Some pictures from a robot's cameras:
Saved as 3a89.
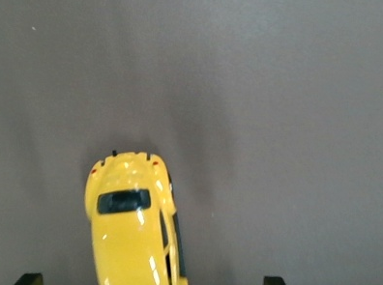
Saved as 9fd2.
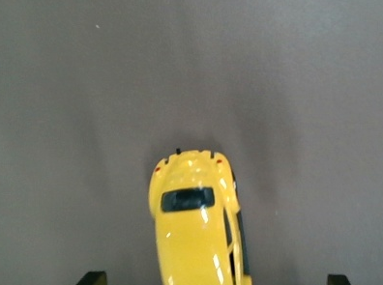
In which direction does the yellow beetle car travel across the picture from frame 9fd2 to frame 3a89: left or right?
left

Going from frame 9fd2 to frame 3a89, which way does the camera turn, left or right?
right

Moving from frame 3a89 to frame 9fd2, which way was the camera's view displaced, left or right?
left

